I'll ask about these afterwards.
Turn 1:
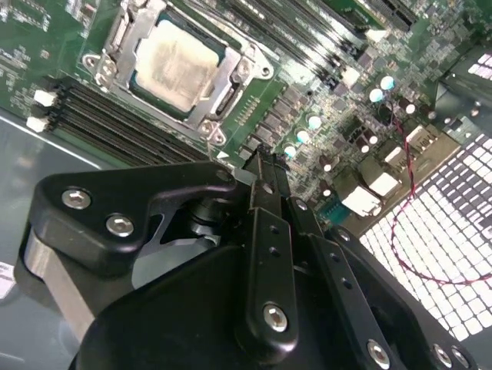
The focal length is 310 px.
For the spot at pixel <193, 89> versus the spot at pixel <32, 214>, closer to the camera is the spot at pixel <32, 214>.
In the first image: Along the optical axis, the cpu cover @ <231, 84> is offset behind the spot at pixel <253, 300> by 5.0 inches.
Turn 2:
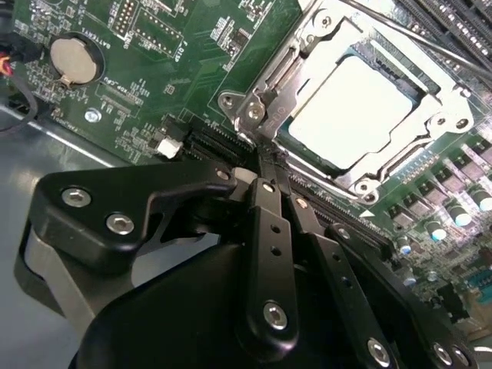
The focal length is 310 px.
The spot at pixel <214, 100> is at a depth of 5.7 inches.
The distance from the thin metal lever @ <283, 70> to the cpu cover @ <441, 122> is 3.0 inches.
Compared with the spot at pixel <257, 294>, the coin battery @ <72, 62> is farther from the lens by 2.6 inches.
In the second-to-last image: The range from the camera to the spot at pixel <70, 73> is 7.5 inches.
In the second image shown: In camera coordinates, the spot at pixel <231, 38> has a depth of 5.0 inches.
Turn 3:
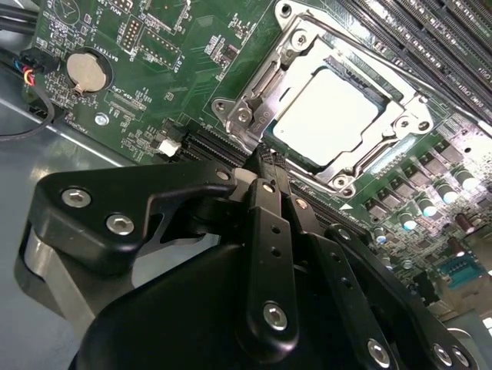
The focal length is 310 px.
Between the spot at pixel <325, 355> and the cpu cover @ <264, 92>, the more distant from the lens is the cpu cover @ <264, 92>.
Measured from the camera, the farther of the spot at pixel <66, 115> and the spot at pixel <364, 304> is the spot at pixel <66, 115>.
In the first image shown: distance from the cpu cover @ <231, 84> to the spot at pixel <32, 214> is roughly 5.7 inches
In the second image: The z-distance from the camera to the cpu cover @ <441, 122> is 5.3 inches.
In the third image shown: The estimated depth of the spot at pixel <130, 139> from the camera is 7.1 inches.
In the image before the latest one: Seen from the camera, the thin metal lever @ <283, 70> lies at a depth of 5.0 inches.
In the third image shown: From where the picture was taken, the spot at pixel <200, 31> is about 5.7 inches away.
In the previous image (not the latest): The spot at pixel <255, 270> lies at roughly 2.9 inches from the camera.
